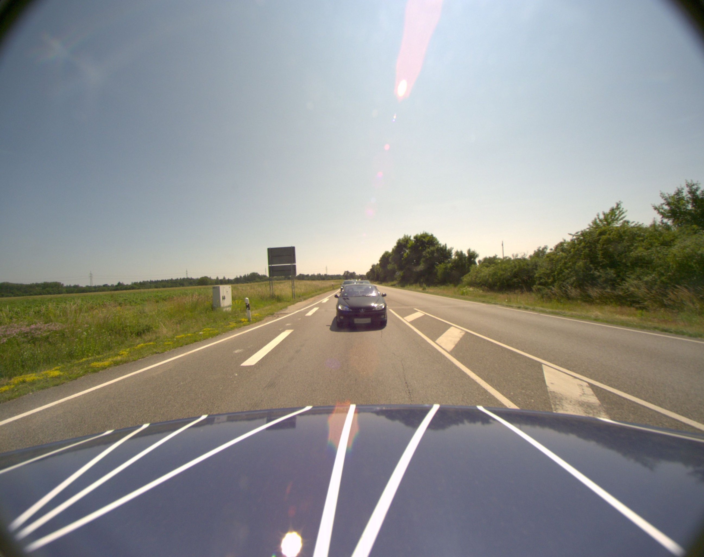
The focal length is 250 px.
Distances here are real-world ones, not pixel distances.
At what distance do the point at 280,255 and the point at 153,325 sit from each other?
11.9m

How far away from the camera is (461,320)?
945 centimetres

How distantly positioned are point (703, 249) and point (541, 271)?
24.4 ft

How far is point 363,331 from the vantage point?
25.7ft

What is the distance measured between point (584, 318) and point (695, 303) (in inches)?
155

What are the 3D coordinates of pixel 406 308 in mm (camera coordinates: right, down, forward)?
(2798, 1452, 13014)

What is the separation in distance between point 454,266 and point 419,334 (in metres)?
27.5

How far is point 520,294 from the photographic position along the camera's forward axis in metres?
17.5

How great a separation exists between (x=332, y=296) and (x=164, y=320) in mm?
14298

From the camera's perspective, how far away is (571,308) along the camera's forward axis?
1127cm

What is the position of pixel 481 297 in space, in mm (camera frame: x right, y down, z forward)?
(9275, 1201, 17955)

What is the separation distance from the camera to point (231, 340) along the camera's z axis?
24.0 ft

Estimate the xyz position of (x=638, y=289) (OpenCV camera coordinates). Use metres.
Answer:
(12.52, 0.36, 10.85)

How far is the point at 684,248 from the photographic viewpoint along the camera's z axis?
10321 mm

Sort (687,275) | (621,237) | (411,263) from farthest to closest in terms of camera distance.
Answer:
(411,263), (621,237), (687,275)

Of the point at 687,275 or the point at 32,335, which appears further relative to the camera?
the point at 687,275

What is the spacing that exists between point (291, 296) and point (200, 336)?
46.6 ft

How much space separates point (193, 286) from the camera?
66.3 meters

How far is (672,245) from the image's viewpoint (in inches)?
472

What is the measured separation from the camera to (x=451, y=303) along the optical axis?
50.5 feet

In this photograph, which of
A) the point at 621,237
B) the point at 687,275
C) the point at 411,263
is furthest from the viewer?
the point at 411,263

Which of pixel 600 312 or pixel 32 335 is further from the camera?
pixel 600 312

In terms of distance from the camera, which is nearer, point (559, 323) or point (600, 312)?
point (559, 323)
